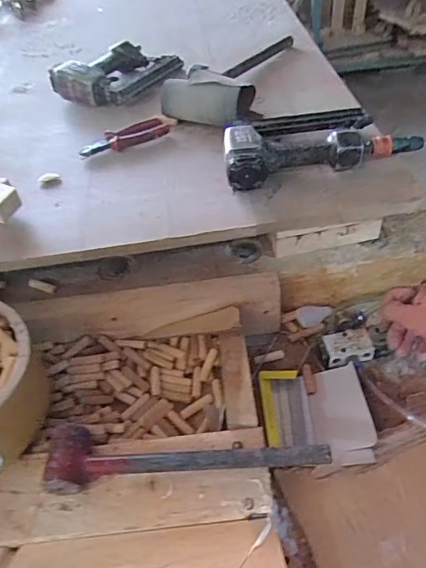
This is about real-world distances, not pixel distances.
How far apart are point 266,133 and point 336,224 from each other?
0.189 meters

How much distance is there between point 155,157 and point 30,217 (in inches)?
8.74

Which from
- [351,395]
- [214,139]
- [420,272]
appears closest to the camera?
[351,395]

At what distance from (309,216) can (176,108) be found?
0.339 m

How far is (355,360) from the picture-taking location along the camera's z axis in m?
0.636

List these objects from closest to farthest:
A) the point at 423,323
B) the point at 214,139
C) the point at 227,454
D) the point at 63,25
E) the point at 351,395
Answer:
the point at 227,454 → the point at 423,323 → the point at 351,395 → the point at 214,139 → the point at 63,25

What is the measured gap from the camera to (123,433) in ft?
1.928

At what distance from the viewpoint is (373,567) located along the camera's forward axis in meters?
0.458

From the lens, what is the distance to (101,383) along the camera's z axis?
636mm

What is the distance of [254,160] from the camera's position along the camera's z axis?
2.028 ft

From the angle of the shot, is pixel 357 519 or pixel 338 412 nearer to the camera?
pixel 357 519

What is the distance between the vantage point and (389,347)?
2.042 ft

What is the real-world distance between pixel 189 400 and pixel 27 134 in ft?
1.912

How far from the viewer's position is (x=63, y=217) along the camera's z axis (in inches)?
25.60

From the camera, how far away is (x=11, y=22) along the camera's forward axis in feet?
3.924

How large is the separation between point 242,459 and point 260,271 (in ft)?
0.890

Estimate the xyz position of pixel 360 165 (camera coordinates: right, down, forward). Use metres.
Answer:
(0.216, -0.172, 0.653)

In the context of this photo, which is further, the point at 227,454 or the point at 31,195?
the point at 31,195

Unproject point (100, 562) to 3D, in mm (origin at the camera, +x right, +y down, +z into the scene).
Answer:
(-118, 292, 453)

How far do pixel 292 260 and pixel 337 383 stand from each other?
0.629ft

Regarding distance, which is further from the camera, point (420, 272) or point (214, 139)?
point (214, 139)

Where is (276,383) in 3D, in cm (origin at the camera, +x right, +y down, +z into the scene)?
(9.1, 14.1, 62.4)

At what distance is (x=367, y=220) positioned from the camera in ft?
2.091
